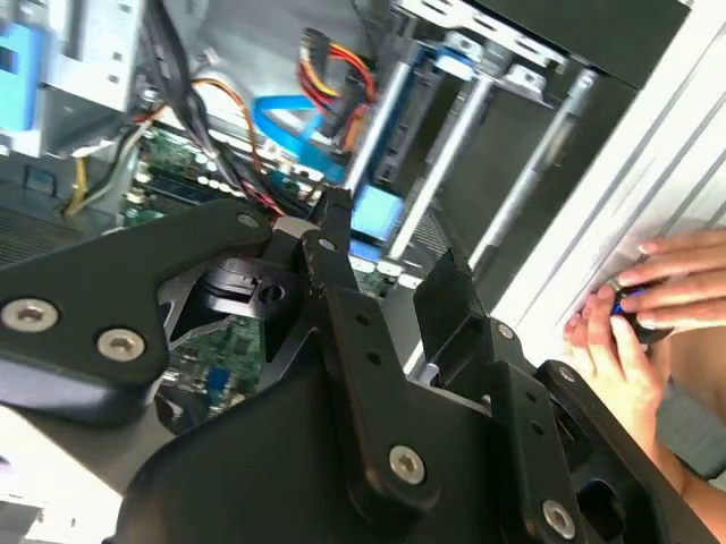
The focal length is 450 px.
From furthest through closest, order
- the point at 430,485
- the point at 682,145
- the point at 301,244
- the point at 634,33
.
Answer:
the point at 682,145 → the point at 634,33 → the point at 301,244 → the point at 430,485

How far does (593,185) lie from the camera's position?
0.416 metres

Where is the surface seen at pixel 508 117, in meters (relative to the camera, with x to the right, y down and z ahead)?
(0.100, -0.104, 0.304)

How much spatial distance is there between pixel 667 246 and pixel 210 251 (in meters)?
0.473

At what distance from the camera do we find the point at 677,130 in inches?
15.56

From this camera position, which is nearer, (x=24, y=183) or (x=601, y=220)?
(x=24, y=183)

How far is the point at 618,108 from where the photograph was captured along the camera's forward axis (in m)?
0.208

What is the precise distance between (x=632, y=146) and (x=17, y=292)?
1.512 ft

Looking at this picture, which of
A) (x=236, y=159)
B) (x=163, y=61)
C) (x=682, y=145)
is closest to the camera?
(x=163, y=61)

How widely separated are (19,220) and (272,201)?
0.645 feet

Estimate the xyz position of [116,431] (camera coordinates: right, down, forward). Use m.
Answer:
(-0.034, 0.022, 0.062)

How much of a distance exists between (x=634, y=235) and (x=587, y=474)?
0.421 metres

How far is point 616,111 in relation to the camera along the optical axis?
0.685ft

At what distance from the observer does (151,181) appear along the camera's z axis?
351mm

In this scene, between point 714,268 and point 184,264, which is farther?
point 714,268

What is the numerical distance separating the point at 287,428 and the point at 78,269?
0.041 meters

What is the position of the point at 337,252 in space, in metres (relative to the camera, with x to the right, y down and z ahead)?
(-0.006, -0.004, 0.113)

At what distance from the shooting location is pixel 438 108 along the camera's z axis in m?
0.224

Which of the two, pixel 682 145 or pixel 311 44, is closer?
pixel 311 44

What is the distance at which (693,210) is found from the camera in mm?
435

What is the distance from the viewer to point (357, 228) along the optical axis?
24.9 cm

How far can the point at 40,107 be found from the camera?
0.203 metres

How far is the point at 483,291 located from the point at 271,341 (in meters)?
0.171
